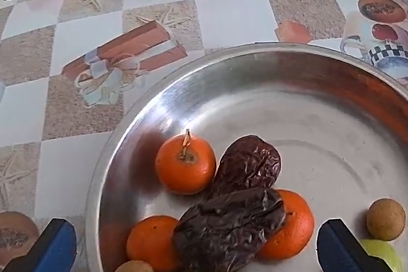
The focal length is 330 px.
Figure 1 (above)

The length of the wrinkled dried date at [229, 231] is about 53 mm.
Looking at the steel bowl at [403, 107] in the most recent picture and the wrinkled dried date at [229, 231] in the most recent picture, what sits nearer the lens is the wrinkled dried date.
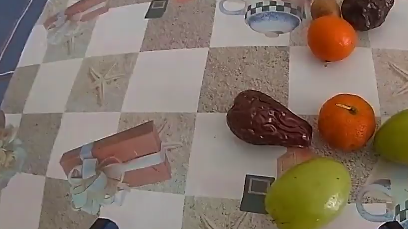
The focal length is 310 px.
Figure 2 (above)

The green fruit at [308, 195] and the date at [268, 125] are 51 mm apart.
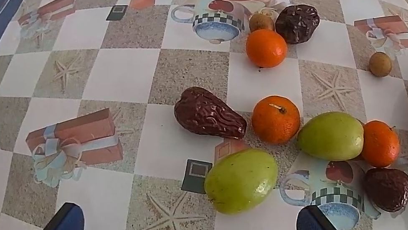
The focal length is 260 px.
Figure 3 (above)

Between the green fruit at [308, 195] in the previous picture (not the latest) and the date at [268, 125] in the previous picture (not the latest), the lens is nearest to the green fruit.
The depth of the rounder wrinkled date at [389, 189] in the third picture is 144 mm.
